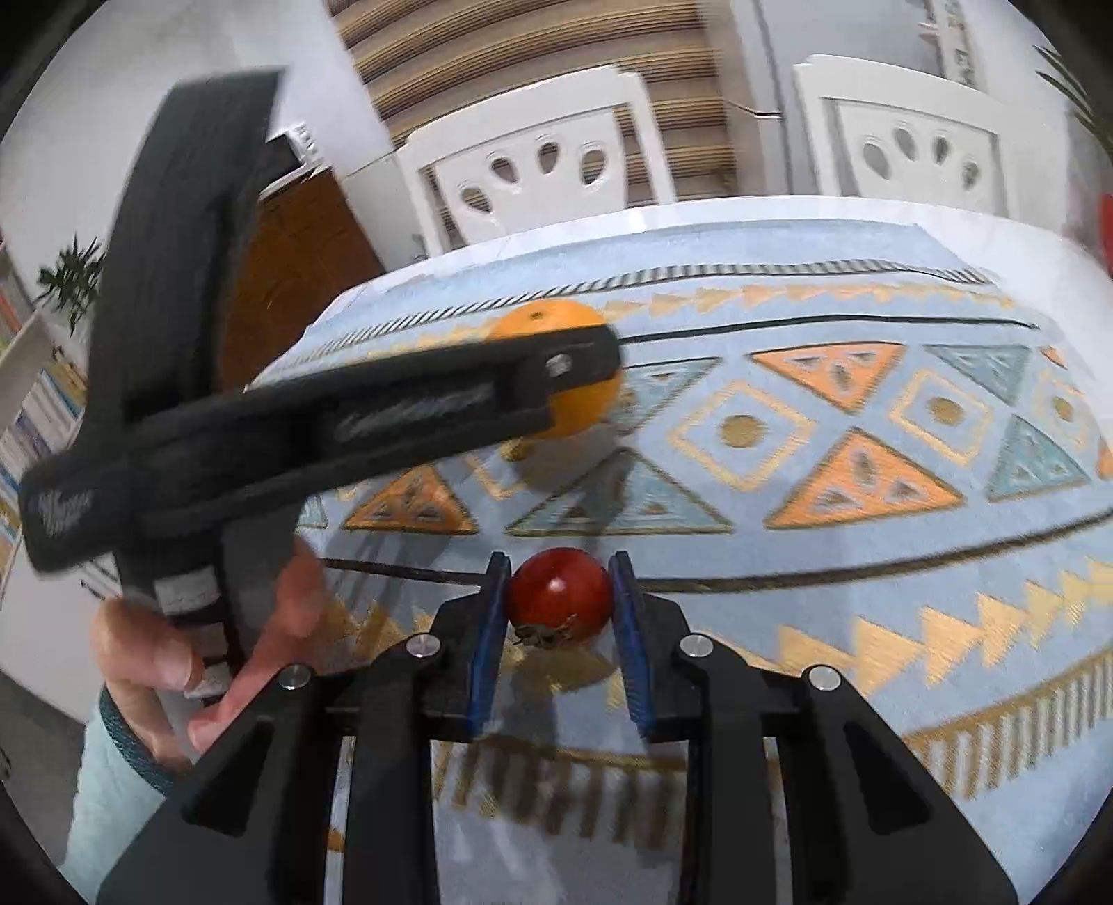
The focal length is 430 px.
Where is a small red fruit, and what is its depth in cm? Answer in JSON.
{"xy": [561, 596], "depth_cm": 10.7}
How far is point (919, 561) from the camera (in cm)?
10.8
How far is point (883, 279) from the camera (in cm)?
19.2
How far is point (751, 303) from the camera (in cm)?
20.8
